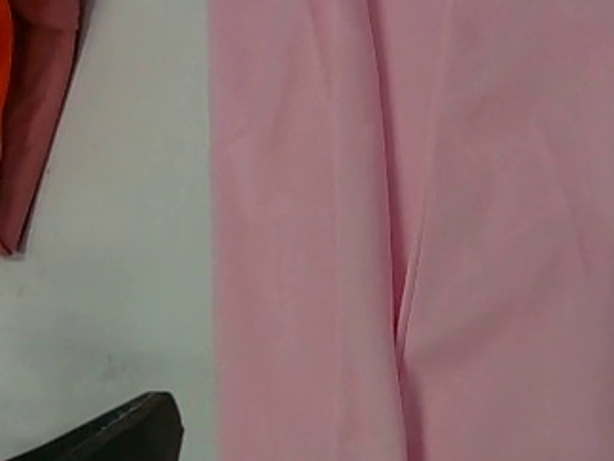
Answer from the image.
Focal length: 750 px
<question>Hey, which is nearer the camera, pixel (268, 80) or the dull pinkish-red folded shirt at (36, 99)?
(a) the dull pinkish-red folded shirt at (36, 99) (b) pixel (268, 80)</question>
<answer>b</answer>
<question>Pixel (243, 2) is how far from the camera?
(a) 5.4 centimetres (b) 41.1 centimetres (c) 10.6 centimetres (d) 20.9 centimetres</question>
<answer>b</answer>
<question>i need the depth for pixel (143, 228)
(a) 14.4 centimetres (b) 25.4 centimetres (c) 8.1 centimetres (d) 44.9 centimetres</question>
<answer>d</answer>
